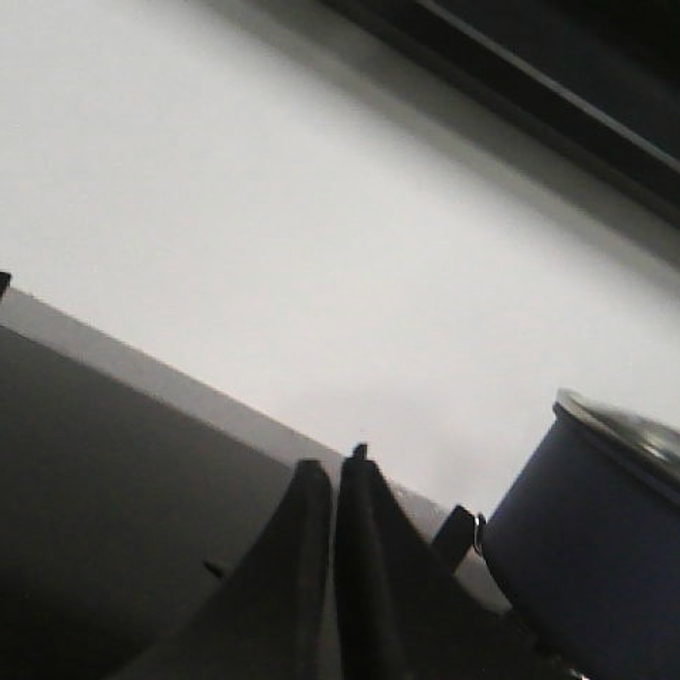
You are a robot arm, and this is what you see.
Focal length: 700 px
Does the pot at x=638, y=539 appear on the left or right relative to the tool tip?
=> Confirmed: right.
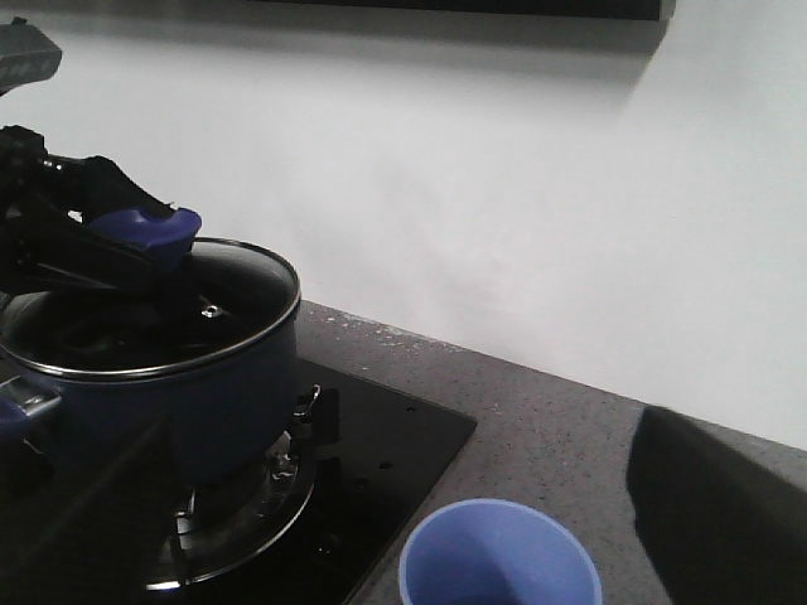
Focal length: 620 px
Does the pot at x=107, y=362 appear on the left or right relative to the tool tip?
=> Confirmed: left.
